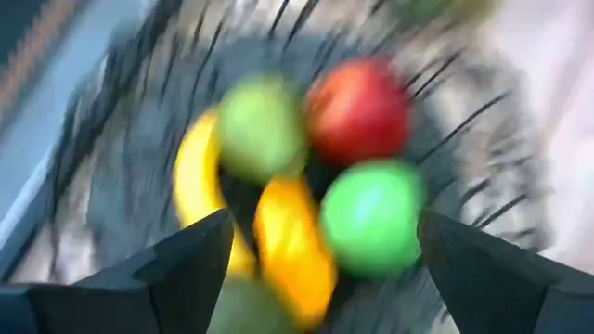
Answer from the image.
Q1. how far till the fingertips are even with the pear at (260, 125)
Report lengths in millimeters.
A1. 108

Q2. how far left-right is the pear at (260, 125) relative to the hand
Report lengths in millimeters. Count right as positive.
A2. -38

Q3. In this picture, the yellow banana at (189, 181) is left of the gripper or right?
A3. left

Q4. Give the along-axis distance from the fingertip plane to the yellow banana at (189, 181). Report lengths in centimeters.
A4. 12.3

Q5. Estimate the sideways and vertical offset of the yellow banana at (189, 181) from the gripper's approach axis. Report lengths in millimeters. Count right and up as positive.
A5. (-97, -34)

